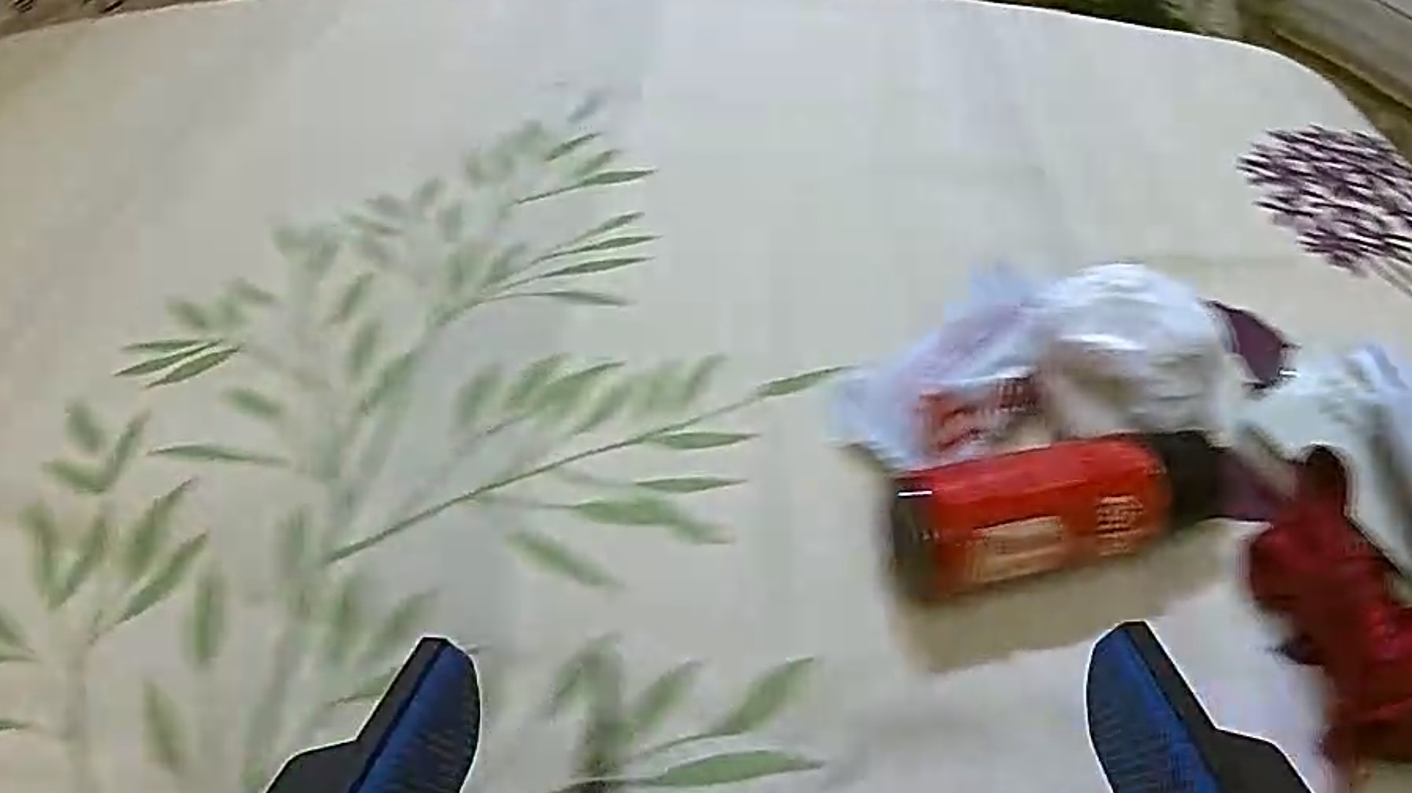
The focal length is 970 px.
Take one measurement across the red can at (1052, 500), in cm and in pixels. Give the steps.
Actual span ≈ 2.3 cm
Endpoints: (1040, 447), (1068, 565)
Span in the image = √((1068 − 1040)² + (565 − 447)²) = 121 px
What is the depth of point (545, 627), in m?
0.167
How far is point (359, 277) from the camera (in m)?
0.232
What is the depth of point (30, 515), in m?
0.167
